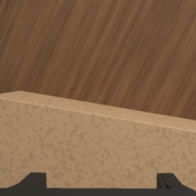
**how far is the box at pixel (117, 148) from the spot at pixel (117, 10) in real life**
About 14.4cm

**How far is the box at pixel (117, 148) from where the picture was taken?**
About 21.8cm

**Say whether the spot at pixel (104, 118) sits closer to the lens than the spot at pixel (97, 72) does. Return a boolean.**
True

